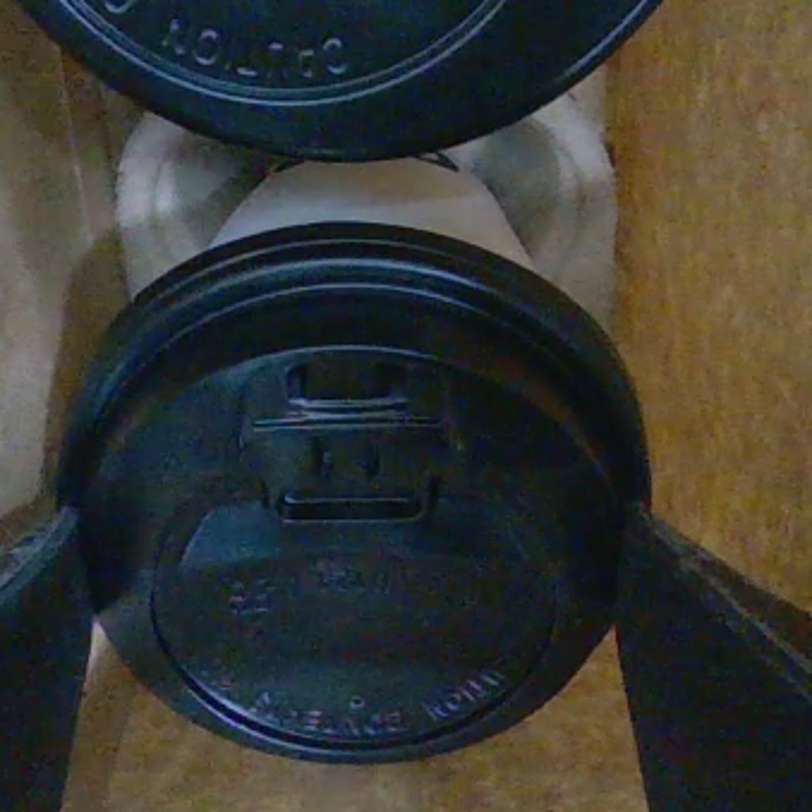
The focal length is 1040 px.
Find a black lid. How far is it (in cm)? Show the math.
Pixel: (353, 456)
Endpoints: (75, 416), (613, 565)
Size in the image = √((613 - 75)² + (565 - 416)²) = 558 px
Physical size ≈ 7.7 cm
Depth = focal length × physical size / size in the image = 1040 × 7.7 / 558 = 14.4 cm
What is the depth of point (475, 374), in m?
0.131
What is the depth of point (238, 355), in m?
0.133
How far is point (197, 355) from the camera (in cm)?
13.6
